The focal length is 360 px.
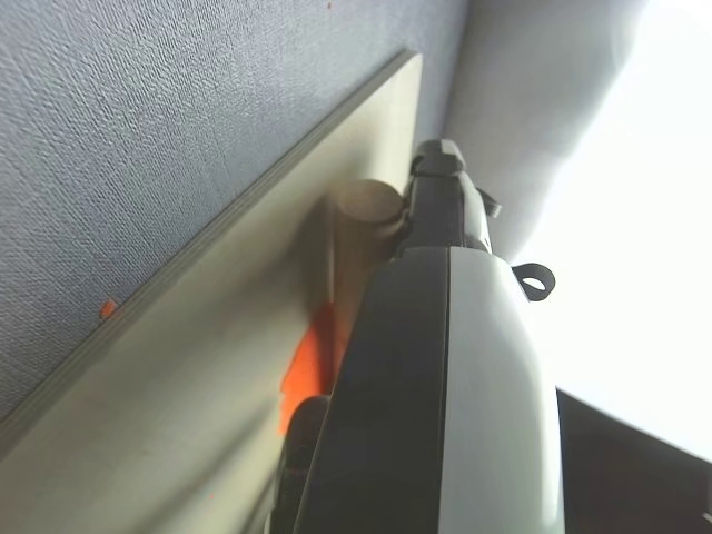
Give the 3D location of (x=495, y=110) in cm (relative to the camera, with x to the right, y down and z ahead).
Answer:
(8.0, -12.3, 25.8)

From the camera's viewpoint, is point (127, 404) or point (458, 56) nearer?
point (127, 404)

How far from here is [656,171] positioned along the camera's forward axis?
25.5 cm

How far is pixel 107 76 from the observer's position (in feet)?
0.197

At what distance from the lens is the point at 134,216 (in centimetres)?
7.6

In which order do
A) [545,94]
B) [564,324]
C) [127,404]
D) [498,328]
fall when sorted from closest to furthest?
[498,328] → [127,404] → [545,94] → [564,324]

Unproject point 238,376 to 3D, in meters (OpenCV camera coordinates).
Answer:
(-0.055, 0.036, 0.135)

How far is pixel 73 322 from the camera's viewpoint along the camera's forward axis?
0.073 m

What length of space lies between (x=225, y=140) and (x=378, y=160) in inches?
3.64

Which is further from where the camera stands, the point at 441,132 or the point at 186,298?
the point at 441,132

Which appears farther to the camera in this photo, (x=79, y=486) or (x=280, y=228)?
(x=280, y=228)

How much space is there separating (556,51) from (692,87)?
8.6 centimetres

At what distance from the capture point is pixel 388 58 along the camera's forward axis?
0.498ft

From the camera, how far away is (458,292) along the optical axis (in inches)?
2.78

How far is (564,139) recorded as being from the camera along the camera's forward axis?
0.255 m

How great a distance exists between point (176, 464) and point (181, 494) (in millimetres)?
21

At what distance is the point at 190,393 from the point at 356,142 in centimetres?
10.9

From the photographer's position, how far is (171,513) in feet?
0.426

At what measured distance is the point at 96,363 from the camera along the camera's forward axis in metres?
0.076

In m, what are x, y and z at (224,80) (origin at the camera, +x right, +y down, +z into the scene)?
(-0.037, -0.047, 0.083)

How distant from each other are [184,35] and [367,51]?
83 mm

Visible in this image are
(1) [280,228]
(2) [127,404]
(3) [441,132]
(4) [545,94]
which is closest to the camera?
(2) [127,404]

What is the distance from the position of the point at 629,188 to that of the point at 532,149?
82mm
